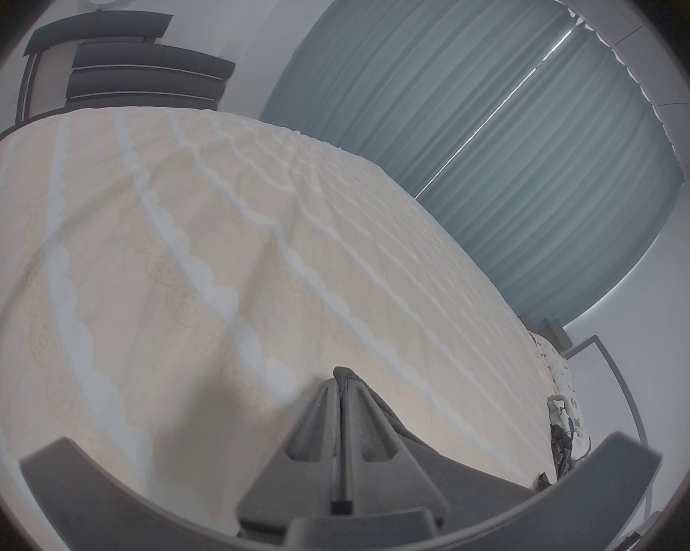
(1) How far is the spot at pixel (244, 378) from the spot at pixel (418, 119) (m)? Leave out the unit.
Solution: 1.646
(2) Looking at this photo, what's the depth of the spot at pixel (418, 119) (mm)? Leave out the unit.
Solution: 1129
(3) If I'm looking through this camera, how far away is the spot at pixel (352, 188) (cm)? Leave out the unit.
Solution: 41.9
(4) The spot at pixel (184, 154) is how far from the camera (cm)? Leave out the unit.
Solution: 16.2
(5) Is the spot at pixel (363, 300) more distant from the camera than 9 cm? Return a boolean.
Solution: true
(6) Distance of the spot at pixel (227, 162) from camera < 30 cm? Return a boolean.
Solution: true
